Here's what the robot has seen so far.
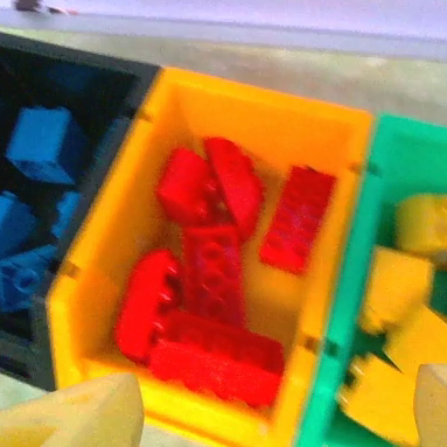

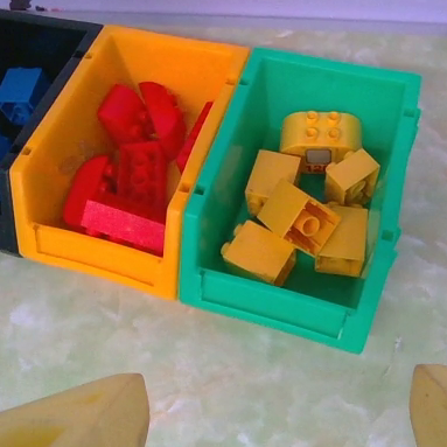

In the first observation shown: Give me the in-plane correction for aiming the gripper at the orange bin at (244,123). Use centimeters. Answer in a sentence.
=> That's 1.6 cm to the left and 0.8 cm up.
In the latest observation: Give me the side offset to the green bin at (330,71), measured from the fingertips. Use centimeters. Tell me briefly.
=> Should be 4.0 cm to the right.
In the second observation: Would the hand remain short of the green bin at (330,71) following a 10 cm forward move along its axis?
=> Yes.
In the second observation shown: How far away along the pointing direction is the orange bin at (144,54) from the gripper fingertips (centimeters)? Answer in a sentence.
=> That'd be 30.0 cm.
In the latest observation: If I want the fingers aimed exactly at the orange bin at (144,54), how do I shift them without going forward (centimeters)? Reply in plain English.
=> Needs 9.9 cm to the left and 3.6 cm up to point at the orange bin at (144,54).
